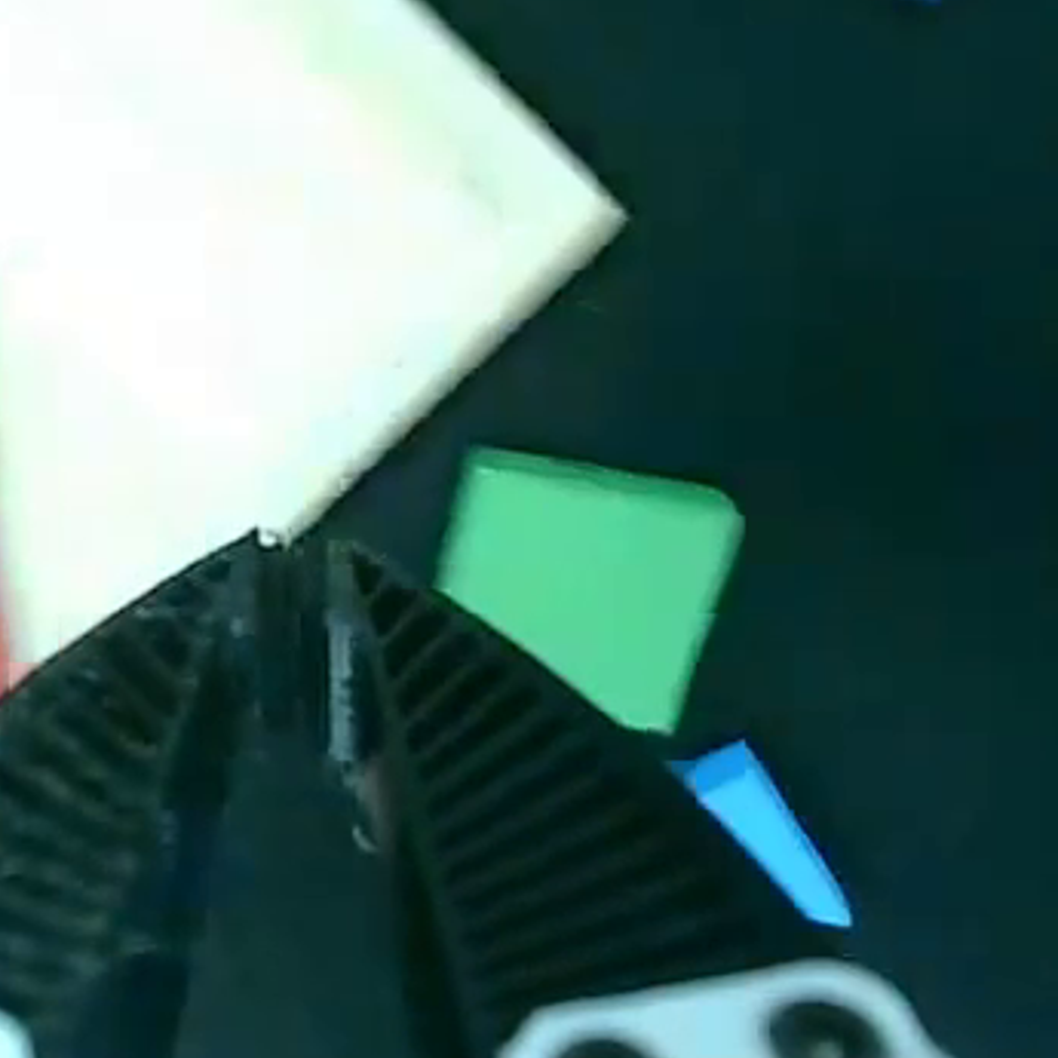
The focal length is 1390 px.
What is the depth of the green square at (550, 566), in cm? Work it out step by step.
Actual span ≈ 3.9 cm
Edge pixels: (446, 532), (714, 621)
Span in the image = sqrt((714 - 446)^2 + (621 - 532)^2) = 282 px
Depth = focal length * actual span / span in the image = 1390 * 3.9 / 282 = 19.2 cm
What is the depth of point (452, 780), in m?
0.10
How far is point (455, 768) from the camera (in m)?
0.10
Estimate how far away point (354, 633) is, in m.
0.12
